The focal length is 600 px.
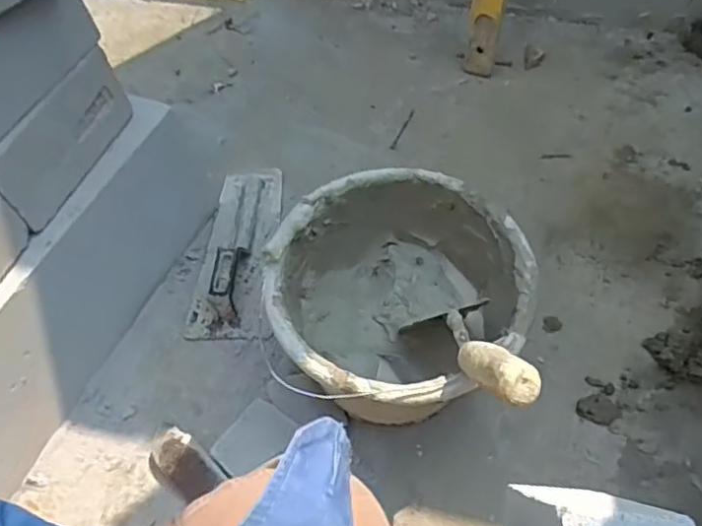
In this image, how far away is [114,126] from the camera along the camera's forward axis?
74.9cm

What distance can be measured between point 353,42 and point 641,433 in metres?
0.823

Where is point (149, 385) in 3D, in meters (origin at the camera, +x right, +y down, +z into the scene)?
(-0.254, 0.157, 0.786)

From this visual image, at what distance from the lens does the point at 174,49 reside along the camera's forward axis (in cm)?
114.8

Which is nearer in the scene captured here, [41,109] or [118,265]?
[41,109]

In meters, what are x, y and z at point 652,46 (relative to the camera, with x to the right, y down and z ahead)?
(0.541, -0.388, 1.058)

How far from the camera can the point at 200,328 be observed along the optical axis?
0.825 m

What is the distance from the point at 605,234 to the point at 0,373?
0.775m

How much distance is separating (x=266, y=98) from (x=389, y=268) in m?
0.471

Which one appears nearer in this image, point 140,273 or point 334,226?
point 334,226

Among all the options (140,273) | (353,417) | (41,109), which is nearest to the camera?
(41,109)

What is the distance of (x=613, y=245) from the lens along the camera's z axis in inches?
33.15

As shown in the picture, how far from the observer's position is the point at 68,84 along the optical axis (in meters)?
0.673

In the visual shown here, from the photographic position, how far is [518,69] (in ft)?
3.462

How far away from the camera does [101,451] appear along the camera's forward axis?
745 millimetres

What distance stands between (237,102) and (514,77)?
0.477 meters

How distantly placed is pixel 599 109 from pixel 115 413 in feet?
2.808

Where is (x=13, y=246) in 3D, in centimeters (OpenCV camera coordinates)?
(-34.2, -1.5, 65.2)

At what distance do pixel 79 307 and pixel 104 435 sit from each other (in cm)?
15.8

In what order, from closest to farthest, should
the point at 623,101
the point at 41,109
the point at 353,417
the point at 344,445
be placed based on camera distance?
the point at 344,445 < the point at 41,109 < the point at 353,417 < the point at 623,101

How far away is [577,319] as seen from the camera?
0.785m

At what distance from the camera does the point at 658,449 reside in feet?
2.220
